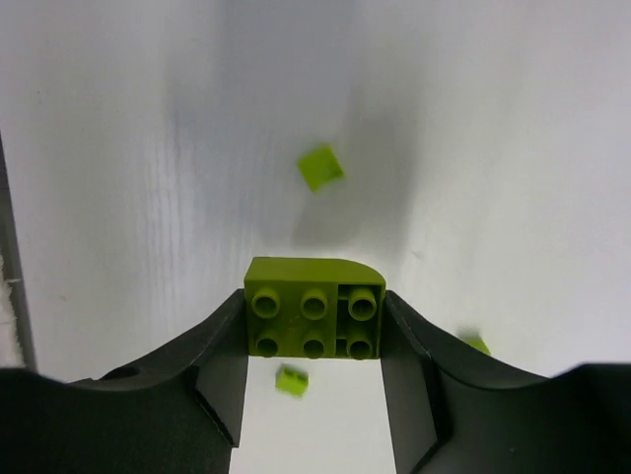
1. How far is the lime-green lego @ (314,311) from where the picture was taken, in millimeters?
~126 millimeters
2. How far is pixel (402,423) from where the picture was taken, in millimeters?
~98 millimeters
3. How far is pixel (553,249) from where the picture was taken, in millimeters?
~188 millimeters
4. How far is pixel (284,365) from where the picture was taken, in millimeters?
~210 millimeters
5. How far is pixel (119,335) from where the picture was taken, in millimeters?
~202 millimeters
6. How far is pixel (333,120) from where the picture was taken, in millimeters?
~166 millimeters
